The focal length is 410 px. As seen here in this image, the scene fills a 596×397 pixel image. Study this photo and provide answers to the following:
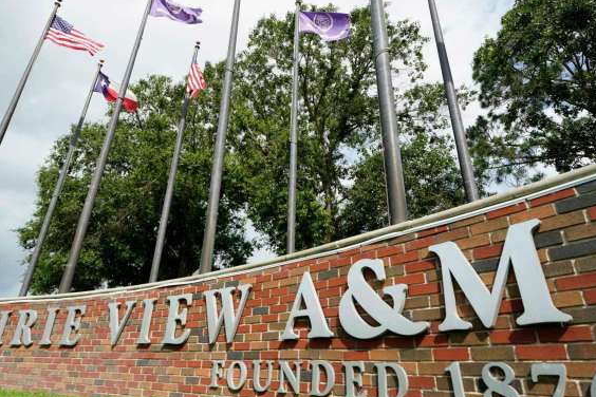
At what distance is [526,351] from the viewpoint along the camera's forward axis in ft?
9.52

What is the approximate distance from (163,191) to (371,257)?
19689 millimetres

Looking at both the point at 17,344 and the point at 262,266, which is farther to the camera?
the point at 17,344

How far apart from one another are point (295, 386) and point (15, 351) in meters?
6.27

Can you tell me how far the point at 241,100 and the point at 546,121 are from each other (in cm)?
1362

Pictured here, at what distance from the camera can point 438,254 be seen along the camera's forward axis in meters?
3.51

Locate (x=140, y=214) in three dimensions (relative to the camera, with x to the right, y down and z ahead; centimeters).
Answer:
(-849, 86, 2169)

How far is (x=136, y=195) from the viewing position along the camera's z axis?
824 inches

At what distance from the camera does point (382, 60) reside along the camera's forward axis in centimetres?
567

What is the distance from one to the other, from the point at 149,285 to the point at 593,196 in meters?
5.75

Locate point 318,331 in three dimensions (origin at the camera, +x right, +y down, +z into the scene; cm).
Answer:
(19, 129, 412)

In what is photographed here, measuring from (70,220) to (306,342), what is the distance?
778 inches

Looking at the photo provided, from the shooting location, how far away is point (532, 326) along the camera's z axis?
9.57ft

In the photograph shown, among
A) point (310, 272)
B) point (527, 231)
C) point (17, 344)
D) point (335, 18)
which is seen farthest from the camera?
point (335, 18)

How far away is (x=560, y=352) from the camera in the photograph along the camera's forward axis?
9.07 feet

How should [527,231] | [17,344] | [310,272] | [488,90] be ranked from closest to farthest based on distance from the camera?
[527,231] → [310,272] → [17,344] → [488,90]

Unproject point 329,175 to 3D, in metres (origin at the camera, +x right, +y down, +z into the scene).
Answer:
(1.48, -1.14, 20.55)

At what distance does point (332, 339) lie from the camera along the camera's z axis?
13.2ft

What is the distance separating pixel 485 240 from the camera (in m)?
3.29

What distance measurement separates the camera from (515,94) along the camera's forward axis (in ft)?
55.2

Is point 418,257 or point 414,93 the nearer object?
point 418,257

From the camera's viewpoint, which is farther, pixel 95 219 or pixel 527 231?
pixel 95 219

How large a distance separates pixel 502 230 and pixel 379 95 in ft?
9.63
